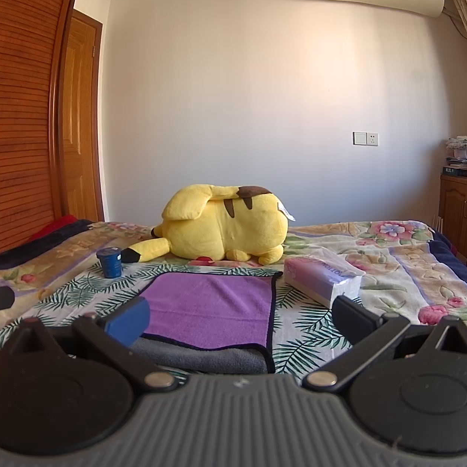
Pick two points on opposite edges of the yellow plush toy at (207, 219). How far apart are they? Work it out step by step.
Actual size ≈ 21.6 cm
Edge pixels: (207, 257), (208, 184)
Apparent size = sqrt((208 - 207)^2 + (257 - 184)^2) = 73 px
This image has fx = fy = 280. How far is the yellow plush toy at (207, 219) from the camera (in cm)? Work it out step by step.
Depth = focal length * actual size / apparent size = 280 * 21.6 / 73 = 82.8 cm
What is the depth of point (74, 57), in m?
1.401
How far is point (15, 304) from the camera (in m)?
0.474
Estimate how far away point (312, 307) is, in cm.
50.4
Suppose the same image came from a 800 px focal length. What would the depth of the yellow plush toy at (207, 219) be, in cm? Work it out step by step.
Depth = focal length * actual size / apparent size = 800 * 21.6 / 73 = 236.7 cm
